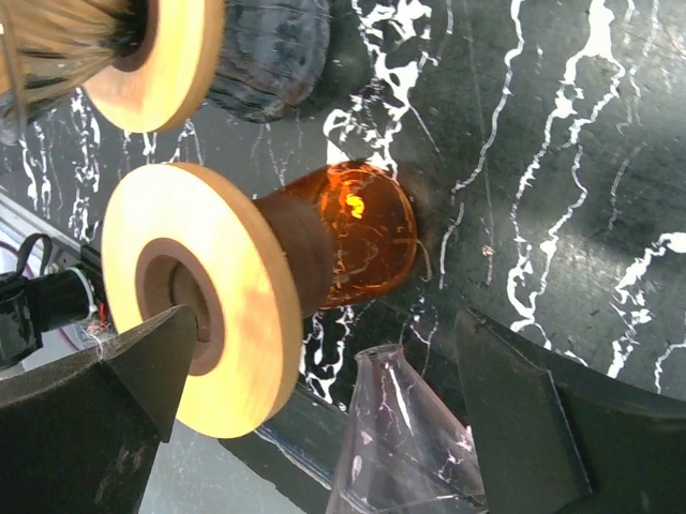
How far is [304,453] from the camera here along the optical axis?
0.399 meters

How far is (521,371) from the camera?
93mm

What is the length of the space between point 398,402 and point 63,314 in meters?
0.392

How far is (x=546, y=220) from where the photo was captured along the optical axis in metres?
0.237

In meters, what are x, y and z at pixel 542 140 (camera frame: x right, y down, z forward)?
(0.099, -0.058, 0.229)

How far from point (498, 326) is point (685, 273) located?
14.2 centimetres

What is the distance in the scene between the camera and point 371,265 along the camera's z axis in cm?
25.0

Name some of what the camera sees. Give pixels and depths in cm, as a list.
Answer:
- dripper (256, 290): 16.5 cm

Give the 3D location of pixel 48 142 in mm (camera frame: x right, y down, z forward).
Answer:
(-336, -130, 529)

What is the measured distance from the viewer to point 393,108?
0.272 meters

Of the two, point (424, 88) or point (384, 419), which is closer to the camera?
point (424, 88)

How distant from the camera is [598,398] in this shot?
7.3cm

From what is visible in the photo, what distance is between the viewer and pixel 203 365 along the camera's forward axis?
194mm

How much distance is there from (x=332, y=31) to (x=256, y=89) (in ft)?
0.199

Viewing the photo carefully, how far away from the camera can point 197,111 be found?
0.371 meters

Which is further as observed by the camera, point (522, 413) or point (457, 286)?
point (457, 286)

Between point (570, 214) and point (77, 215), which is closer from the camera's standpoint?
point (570, 214)

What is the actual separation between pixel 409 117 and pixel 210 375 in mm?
176
